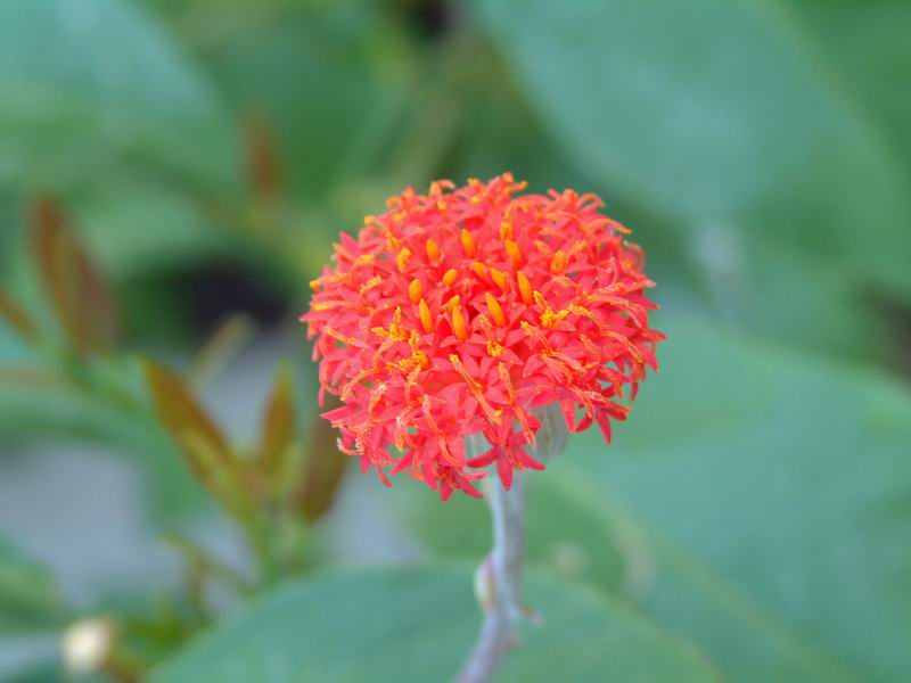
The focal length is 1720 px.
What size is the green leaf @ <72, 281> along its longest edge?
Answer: 1.8 centimetres.
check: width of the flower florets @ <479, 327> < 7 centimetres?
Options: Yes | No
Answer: Yes
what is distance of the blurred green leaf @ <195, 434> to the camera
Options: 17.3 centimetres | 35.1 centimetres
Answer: 17.3 centimetres
